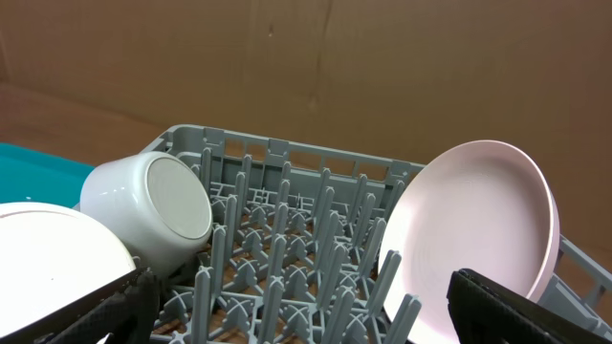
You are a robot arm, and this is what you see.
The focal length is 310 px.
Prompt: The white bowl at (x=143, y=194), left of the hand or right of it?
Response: Hmm, left.

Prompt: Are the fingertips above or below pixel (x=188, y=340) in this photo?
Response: The fingertips appear above pixel (x=188, y=340) in the photo.

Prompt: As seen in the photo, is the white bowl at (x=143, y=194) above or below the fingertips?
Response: In the photo, the white bowl at (x=143, y=194) is above the fingertips.

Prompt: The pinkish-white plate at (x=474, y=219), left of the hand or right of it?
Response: Hmm, right.

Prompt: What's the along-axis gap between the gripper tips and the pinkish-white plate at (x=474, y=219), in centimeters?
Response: 16.9cm from the fingertips.

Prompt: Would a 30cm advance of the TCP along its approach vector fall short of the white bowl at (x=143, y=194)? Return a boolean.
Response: false

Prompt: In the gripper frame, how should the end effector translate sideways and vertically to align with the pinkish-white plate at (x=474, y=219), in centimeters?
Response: It's 15.7cm right and 8.8cm down.

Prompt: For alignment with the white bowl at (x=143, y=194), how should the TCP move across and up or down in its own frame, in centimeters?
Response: You'd move 12.4cm left and 4.4cm down.

